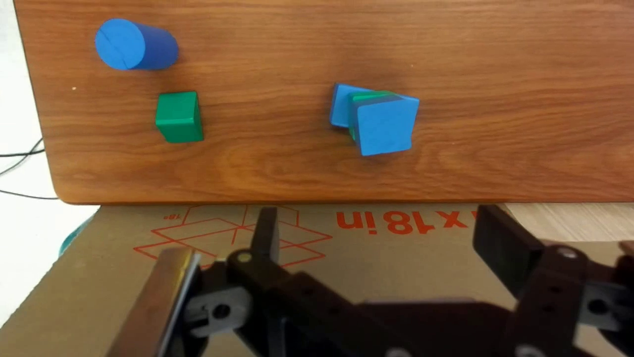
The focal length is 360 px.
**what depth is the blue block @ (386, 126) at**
The depth is 21.5 cm.

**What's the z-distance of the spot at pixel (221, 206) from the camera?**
The camera is 32.9 cm from the spot at pixel (221, 206).

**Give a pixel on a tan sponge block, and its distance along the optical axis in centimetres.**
I can't answer that: there isn't a tan sponge block in the photo.

